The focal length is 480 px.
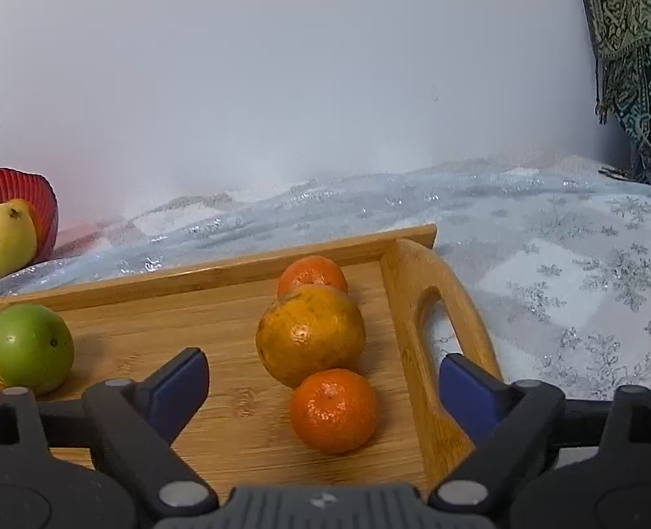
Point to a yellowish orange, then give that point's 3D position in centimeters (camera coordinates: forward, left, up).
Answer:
(310, 335), at (20.9, 0.7, -3.1)

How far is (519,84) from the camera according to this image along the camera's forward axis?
1.846ft

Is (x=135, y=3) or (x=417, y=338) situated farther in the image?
(x=135, y=3)

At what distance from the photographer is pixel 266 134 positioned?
600mm

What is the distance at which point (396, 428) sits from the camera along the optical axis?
0.202 metres

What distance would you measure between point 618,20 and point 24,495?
0.651 meters

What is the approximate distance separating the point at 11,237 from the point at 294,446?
0.367 m

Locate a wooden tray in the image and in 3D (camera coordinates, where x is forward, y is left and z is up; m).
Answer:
[216,282], at (0.338, 0.078, -0.013)

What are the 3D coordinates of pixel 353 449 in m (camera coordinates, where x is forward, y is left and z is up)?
(0.189, -0.011, -0.077)

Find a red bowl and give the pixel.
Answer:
[30,195]

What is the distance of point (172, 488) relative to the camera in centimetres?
5.9

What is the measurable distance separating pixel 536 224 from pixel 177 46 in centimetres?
47.2

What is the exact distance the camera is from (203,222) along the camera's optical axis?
1.758 ft

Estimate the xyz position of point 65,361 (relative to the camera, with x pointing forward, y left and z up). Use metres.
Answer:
(0.255, 0.157, -0.060)

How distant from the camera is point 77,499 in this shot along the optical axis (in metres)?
0.052

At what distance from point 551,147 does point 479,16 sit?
20.8cm

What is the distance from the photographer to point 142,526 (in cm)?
5.3

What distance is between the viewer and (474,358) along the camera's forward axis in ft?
0.622

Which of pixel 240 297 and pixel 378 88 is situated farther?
pixel 378 88

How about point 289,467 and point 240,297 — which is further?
point 240,297

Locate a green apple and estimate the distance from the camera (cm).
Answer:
[30,347], 23.4 cm
